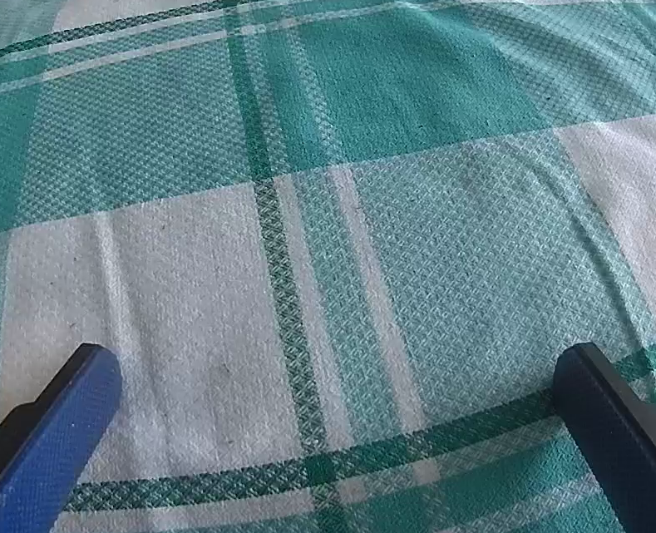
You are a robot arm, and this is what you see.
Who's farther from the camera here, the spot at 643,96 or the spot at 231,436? the spot at 643,96
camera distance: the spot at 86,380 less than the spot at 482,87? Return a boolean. true
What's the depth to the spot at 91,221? 13.5 cm
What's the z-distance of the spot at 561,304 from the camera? 12.0 cm
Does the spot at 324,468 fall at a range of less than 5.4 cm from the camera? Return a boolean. false
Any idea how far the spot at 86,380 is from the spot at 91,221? 5.6 cm
